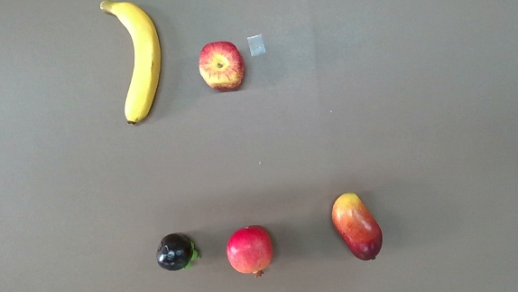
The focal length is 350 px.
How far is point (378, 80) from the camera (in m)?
0.570
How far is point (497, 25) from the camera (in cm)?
54.8
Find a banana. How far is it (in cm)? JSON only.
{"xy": [139, 24], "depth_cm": 53.5}
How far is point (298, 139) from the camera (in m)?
0.593
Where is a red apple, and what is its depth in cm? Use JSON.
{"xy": [221, 64], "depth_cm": 51.4}
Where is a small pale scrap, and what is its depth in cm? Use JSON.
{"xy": [255, 42], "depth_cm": 56.2}
